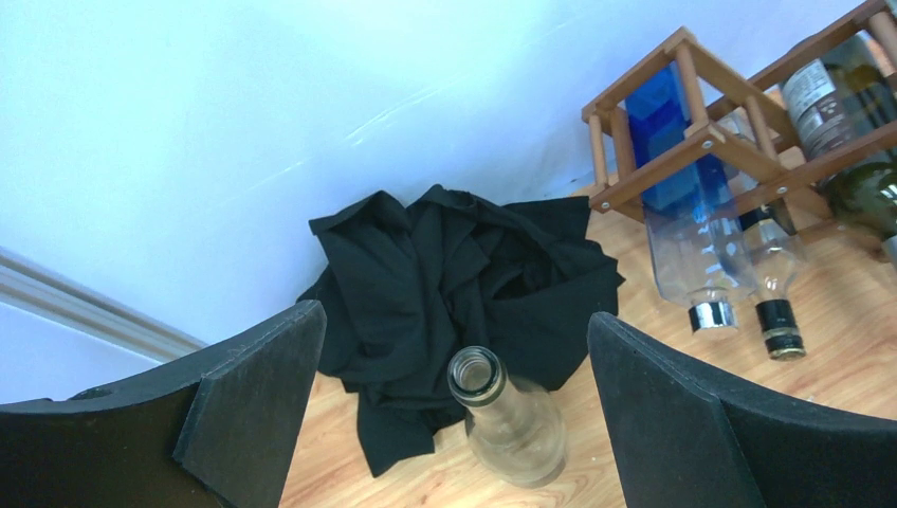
How long is a straight line from the fingertips to the black cloth near 459,272?
368 millimeters
